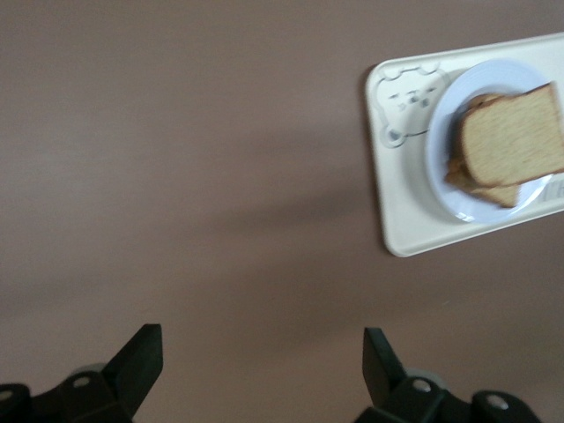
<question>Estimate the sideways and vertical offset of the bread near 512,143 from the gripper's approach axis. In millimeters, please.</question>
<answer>299mm right / 130mm up.</answer>
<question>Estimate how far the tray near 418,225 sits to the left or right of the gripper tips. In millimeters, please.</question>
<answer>204mm right.</answer>
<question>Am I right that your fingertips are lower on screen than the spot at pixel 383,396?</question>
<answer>No.</answer>
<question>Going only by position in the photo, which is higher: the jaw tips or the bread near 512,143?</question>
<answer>The bread near 512,143.</answer>
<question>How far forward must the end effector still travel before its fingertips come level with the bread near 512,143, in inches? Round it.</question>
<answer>11in.</answer>
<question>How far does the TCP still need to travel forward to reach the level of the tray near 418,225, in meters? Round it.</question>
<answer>0.34m.</answer>
